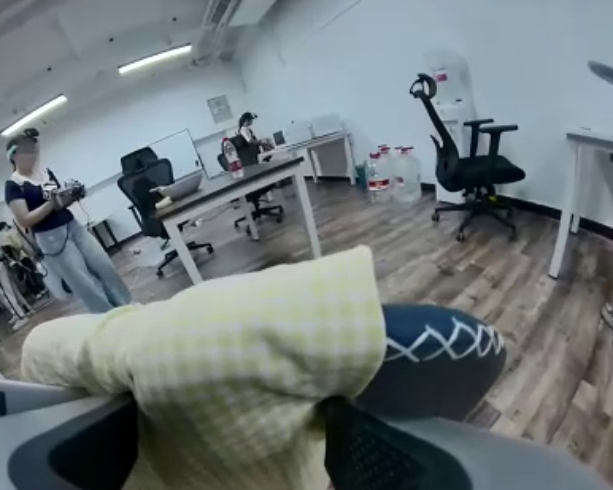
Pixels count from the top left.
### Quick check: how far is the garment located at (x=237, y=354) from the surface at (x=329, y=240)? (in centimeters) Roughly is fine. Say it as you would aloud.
one hundred ninety-six centimetres

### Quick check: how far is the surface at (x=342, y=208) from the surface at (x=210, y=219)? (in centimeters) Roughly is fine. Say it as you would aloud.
two hundred thirteen centimetres

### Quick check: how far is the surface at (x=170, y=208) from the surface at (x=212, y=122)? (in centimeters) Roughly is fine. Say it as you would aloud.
four hundred thirty-one centimetres

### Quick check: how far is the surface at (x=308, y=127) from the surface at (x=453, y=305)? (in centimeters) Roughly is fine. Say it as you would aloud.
two hundred forty-seven centimetres

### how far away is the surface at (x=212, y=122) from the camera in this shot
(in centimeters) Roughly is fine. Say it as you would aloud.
four hundred forty-five centimetres

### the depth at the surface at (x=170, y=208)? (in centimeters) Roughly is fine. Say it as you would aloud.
one hundred four centimetres

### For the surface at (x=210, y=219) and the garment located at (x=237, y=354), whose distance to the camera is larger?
the surface at (x=210, y=219)

